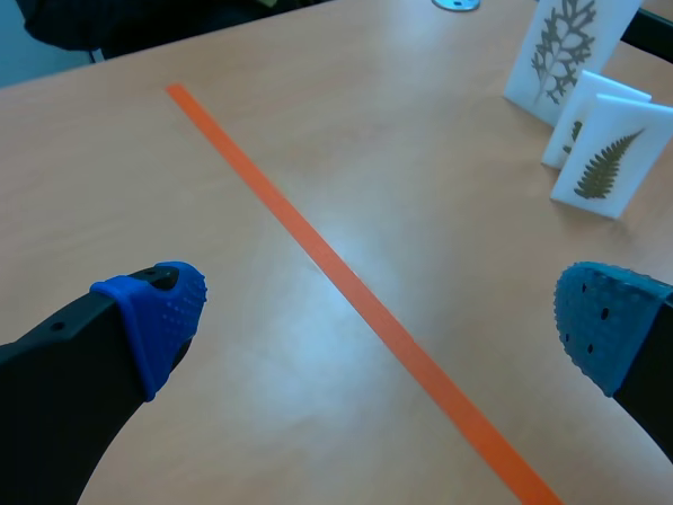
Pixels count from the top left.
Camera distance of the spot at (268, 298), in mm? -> 335 millimeters
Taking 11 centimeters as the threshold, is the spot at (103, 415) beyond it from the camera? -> No
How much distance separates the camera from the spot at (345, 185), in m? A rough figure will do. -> 0.41 meters
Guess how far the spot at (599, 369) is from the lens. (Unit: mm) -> 93 millimeters
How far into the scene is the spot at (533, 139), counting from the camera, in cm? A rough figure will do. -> 46 centimeters
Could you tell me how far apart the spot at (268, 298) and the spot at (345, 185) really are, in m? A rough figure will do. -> 0.13 meters
